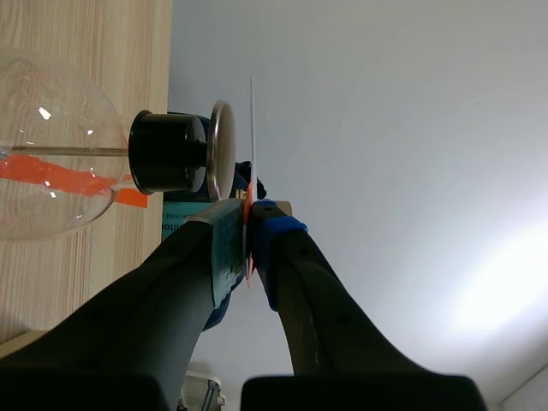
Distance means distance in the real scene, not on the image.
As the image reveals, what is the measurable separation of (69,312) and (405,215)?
1154 millimetres

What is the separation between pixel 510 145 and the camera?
106.7 centimetres

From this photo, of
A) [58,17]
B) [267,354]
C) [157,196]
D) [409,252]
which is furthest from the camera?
[267,354]

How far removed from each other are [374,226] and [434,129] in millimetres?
417

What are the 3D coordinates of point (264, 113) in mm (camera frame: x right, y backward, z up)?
(-46, -1021, 275)

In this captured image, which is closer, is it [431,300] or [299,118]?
[299,118]

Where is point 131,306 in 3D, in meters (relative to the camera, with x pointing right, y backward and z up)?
(-0.030, -0.067, -0.021)

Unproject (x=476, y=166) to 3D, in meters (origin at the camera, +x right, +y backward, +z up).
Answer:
(0.661, -1.111, 0.124)

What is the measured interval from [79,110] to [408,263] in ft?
4.719

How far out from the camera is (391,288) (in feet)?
4.980

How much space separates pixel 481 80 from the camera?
0.950m

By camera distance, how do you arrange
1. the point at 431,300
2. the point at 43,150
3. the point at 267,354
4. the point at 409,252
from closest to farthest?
the point at 43,150 → the point at 409,252 → the point at 431,300 → the point at 267,354

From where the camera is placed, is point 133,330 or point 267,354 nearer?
point 133,330

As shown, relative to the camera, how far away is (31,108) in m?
0.139

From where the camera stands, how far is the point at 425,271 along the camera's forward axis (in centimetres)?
143.5

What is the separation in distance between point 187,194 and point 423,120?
0.782 meters

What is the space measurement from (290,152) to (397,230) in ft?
1.753

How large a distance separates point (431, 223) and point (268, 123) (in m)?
0.723

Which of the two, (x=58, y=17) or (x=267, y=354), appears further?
(x=267, y=354)

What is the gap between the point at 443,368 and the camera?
6.595 ft

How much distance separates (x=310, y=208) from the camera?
123.4 centimetres

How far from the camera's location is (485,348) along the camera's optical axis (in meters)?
1.834

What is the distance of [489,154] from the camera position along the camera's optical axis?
42.70 inches
